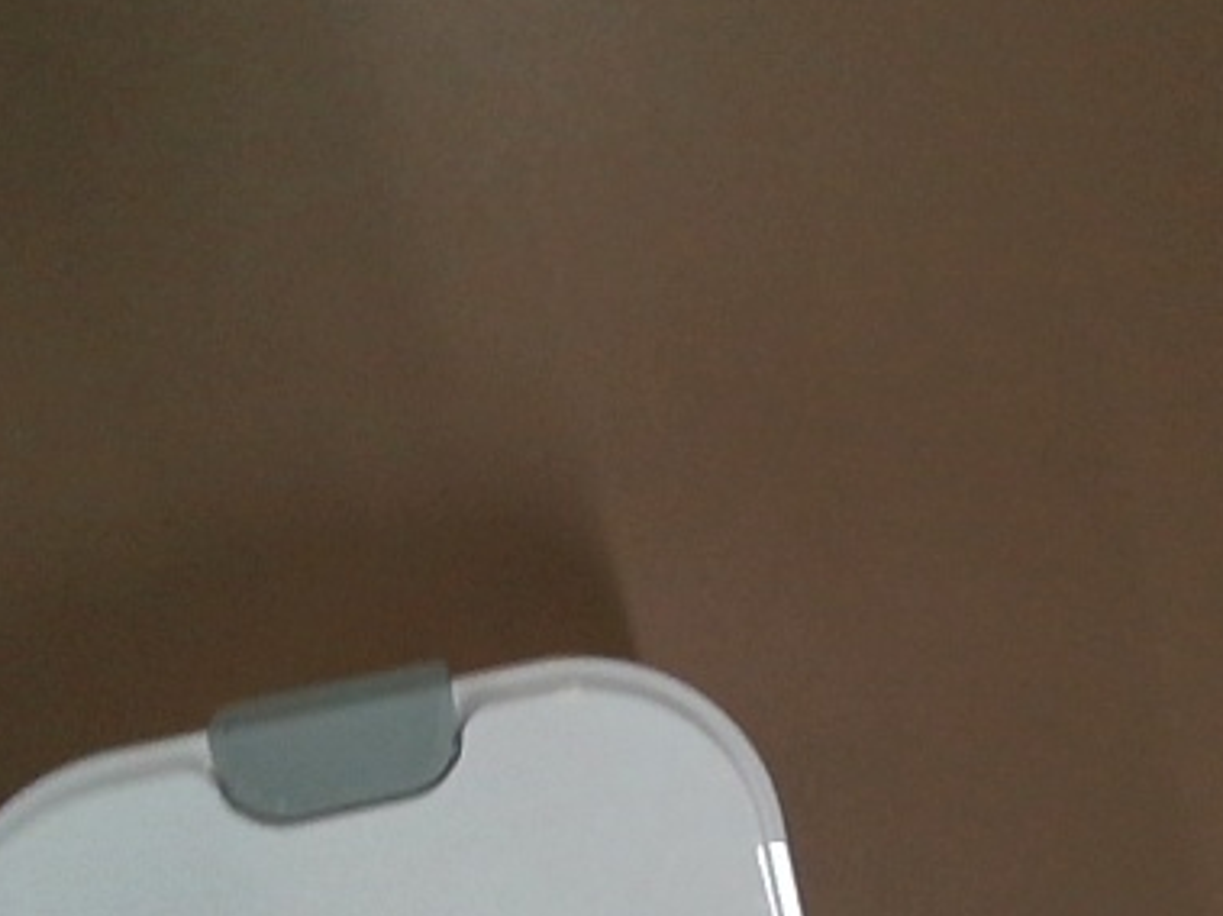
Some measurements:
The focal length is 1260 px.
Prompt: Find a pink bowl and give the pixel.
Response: There isn't a pink bowl in this view.

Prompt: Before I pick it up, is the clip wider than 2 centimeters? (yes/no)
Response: yes

